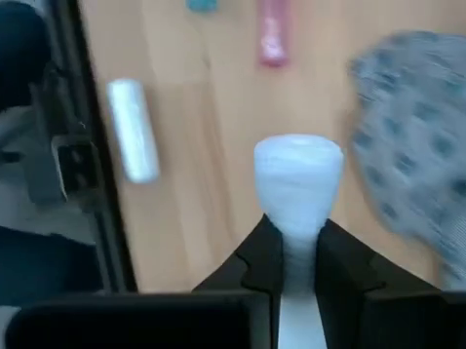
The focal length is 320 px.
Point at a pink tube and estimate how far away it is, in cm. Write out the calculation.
Position in the image: (272, 39)
Opposite edges: (259, 34), (288, 34)
Span in pixels = 288 - 259 = 29 px
Real span ~ 2.3 cm
Distance from the camera = focal length * real span / span in pixels = 320 * 2.3 / 29 = 25.4 cm
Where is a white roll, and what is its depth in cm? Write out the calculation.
Position in the image: (134, 127)
Opposite edges: (116, 134), (151, 126)
Span in pixels = sqrt((151 - 116)**2 + (134 - 126)**2) = 36 px
Real span ~ 2.5 cm
Distance from the camera = focal length * real span / span in pixels = 320 * 2.5 / 36 = 22.2 cm
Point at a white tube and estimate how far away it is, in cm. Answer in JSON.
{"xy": [297, 175], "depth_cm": 8.9}
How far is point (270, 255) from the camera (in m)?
0.073
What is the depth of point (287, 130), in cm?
26.0
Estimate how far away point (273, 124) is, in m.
0.260
